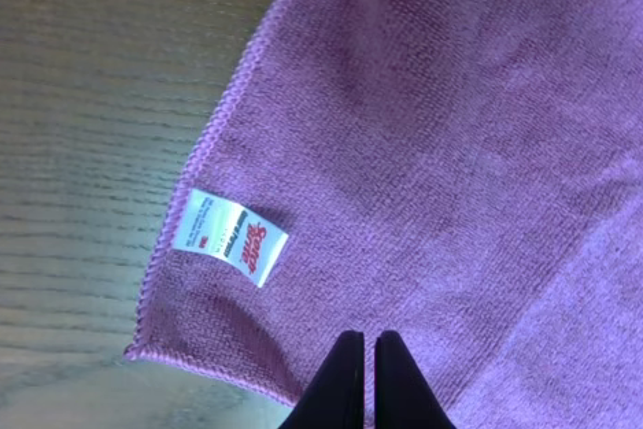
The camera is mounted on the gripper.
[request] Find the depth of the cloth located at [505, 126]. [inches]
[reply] 6.1 inches
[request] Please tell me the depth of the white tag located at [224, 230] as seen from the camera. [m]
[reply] 0.157 meters
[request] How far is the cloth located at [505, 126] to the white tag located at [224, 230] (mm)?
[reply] 105 millimeters
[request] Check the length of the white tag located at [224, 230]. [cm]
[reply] 3.5 centimeters
